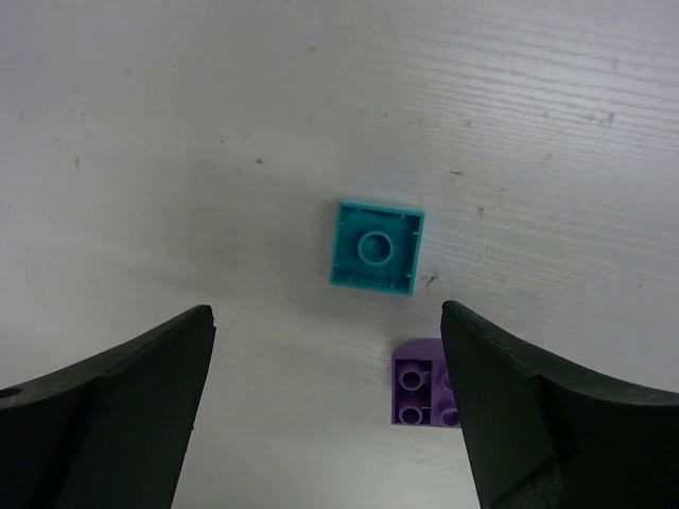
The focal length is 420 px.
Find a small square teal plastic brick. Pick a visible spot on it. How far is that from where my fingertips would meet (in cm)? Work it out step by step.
Where the fingertips would meet: at (326, 311), depth ≈ 14.9 cm
Small square teal plastic brick: at (378, 238), depth ≈ 15.6 cm
Forward = object depth - fingertip depth = 15.6 - 14.9 = 0.7 cm
Right of the fingertips ≈ 1.9 cm
Down from the fingertips ≈ -2.6 cm
Distance = sqrt(forward^2 + right^2 + down^2) = sqrt(0.7^2 + 1.9^2 + (-2.6)^2) = 3.3 cm
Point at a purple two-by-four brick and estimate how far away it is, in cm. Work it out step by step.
Location: (422, 400)
Opposite edges: (425, 339), (425, 425)
Size in pixels = 425 - 339 = 86 px
Real size ≈ 3.5 cm
Depth = focal length * real size / size in pixels = 420 * 3.5 / 86 = 17.1 cm
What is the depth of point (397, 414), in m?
0.173
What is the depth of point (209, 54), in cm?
16.8
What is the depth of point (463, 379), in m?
0.123
